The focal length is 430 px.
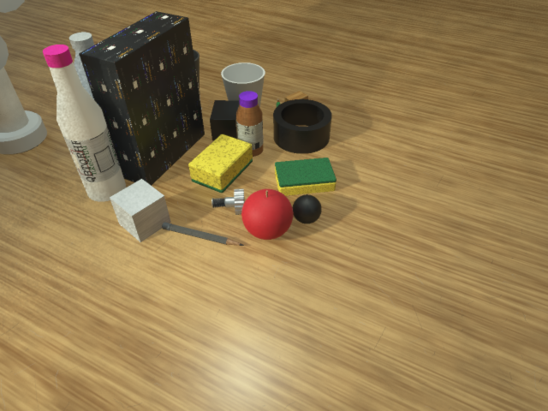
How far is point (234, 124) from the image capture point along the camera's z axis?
76.2cm

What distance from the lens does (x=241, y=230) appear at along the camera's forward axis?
2.059 ft

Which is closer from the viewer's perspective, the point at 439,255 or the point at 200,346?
the point at 200,346

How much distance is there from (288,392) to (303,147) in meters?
0.42

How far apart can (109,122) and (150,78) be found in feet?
0.29

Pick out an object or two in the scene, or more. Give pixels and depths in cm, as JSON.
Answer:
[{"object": "sponge", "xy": [305, 176], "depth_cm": 67.5}, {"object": "pencil", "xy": [199, 234], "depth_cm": 61.0}, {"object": "box", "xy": [147, 93], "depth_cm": 62.2}, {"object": "bottle", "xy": [250, 122], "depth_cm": 70.4}]

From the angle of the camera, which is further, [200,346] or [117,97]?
[117,97]

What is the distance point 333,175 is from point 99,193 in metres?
0.36

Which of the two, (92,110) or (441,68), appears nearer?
(92,110)

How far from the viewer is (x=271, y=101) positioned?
0.89 meters

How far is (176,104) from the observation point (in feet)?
2.28

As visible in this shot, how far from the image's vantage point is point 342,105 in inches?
34.34

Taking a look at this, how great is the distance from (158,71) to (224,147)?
15.5 cm

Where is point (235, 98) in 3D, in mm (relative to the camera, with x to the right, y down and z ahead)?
(-71, -201, 808)

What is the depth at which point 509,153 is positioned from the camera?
2.481 ft

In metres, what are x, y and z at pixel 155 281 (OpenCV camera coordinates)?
(-0.155, 0.099, 0.564)

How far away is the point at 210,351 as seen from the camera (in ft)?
1.62

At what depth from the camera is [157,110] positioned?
653mm
